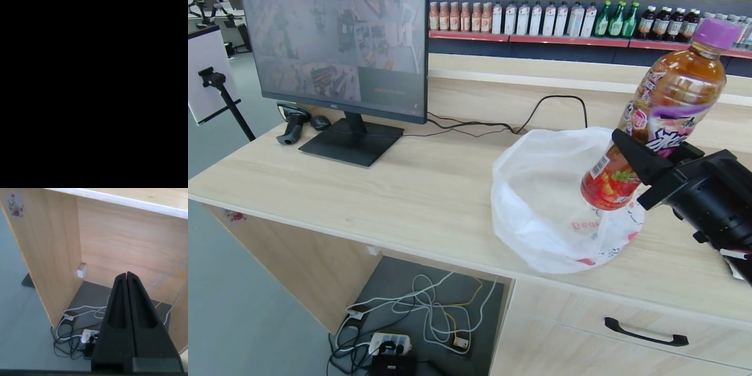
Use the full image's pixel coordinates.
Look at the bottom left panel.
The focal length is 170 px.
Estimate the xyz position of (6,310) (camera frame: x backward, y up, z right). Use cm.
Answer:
(-125.0, -19.4, -58.1)

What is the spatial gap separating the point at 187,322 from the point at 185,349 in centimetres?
14.4

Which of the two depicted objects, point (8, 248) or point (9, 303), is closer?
point (9, 303)

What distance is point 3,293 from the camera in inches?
52.53

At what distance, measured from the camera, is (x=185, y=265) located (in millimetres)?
976

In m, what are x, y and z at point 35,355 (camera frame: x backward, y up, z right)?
(-1.061, -0.436, -0.337)

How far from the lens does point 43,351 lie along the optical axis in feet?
3.524

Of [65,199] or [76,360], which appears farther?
[76,360]

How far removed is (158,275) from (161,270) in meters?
0.045

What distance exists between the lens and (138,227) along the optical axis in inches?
36.22

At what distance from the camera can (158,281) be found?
44.76 inches

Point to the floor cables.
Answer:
(76,337)

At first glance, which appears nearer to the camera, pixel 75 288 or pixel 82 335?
pixel 82 335

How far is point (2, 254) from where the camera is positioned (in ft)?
5.140

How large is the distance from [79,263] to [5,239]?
0.868 m

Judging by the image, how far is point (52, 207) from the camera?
753mm

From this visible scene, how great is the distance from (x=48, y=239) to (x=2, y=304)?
2.424 ft

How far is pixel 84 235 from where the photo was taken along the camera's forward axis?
1.090m
